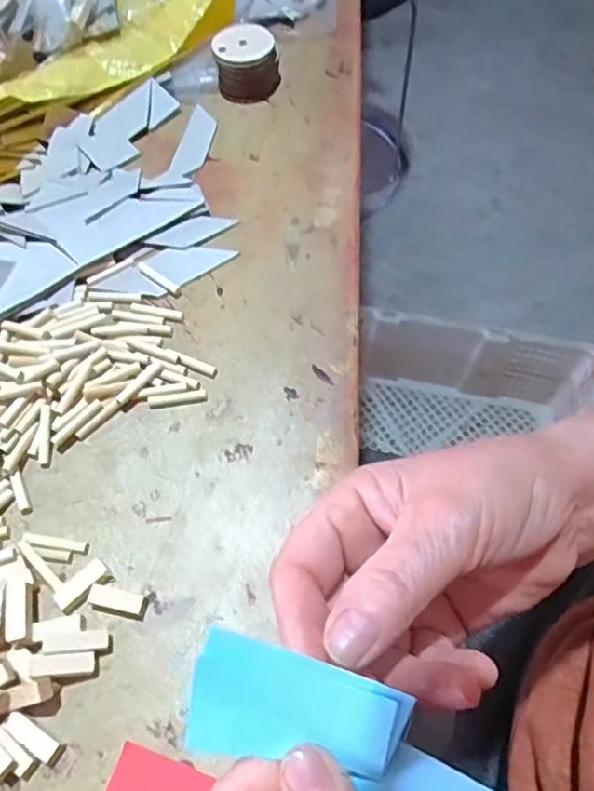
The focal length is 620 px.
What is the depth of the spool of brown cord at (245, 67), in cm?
42.9
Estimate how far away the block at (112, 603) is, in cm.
27.7
